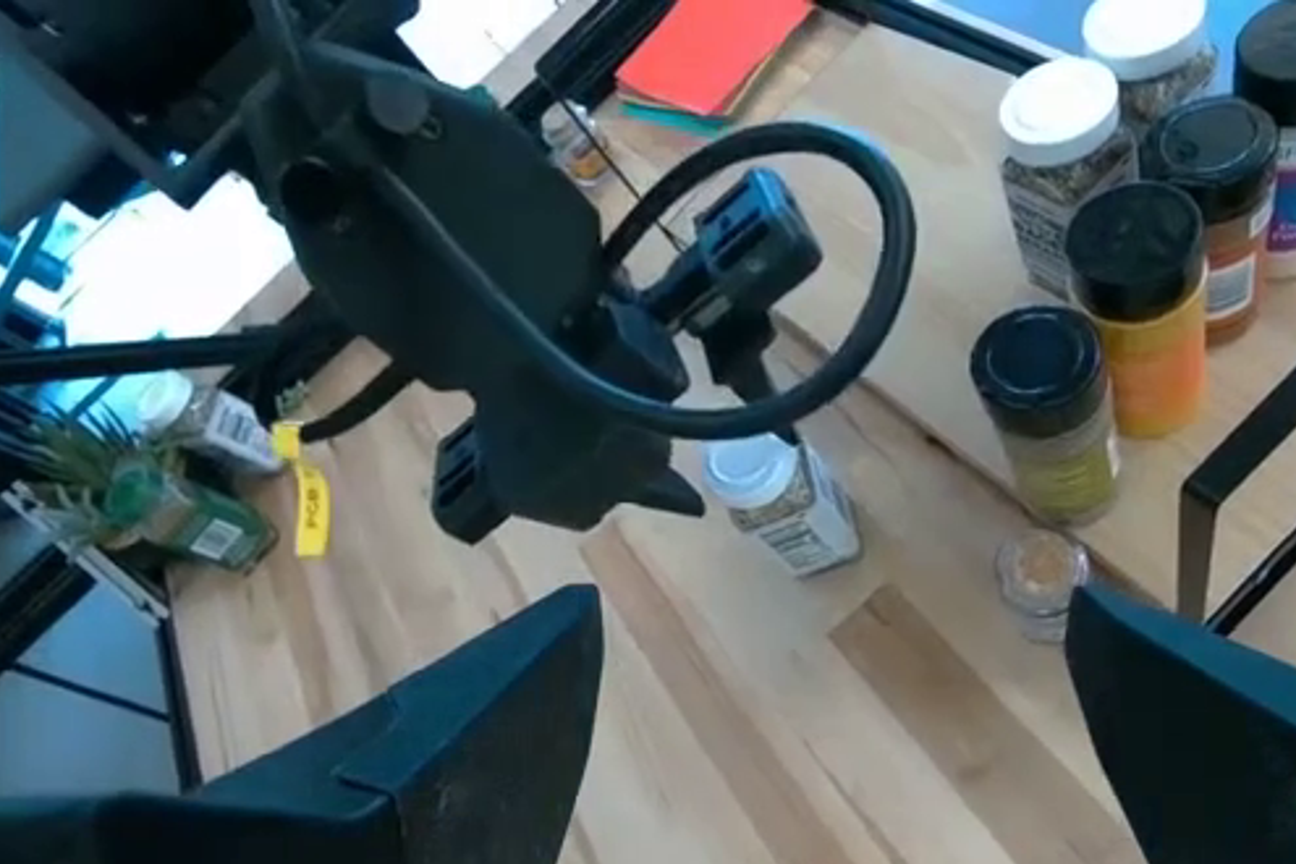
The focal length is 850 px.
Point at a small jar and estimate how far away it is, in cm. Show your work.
Pixel: (1038, 362)
Edge pixels: (999, 428), (1109, 402)
Apparent size = √((1109 - 999)² + (428 - 402)²) = 113 px
Real size ≈ 3.7 cm
Depth = focal length × real size / apparent size = 850 × 3.7 / 113 = 27.8 cm
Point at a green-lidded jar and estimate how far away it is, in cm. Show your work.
Pixel: (163, 509)
Edge pixels: (176, 551), (202, 488)
Apparent size = √((202 - 176)² + (551 - 488)²) = 68 px
Real size ≈ 5.0 cm
Depth = focal length × real size / apparent size = 850 × 5.0 / 68 = 62.5 cm
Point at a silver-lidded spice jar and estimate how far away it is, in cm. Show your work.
Pixel: (1153, 43)
Edge pixels: (1111, 69), (1214, 48)
Apparent size = √((1214 - 1111)² + (69 - 48)²) = 105 px
Real size ≈ 4.2 cm
Depth = focal length × real size / apparent size = 850 × 4.2 / 105 = 34.0 cm
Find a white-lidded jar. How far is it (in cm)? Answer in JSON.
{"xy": [776, 488], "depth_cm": 37.0}
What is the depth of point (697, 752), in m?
0.444
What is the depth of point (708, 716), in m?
0.450
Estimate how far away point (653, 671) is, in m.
0.476
